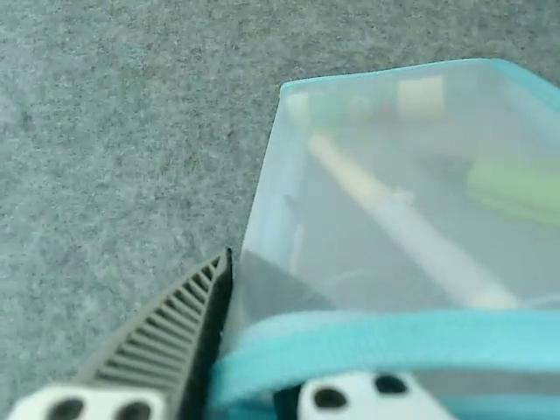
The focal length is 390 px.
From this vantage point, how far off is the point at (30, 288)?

Approximately 21.7 cm.

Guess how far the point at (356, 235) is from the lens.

Approximately 21.0 cm.

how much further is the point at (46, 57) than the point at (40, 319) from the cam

Approximately 4.7 cm.

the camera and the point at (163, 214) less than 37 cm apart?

Yes.

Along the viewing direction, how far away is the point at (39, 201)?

Approximately 23.2 cm.

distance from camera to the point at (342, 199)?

Approximately 21.5 cm.

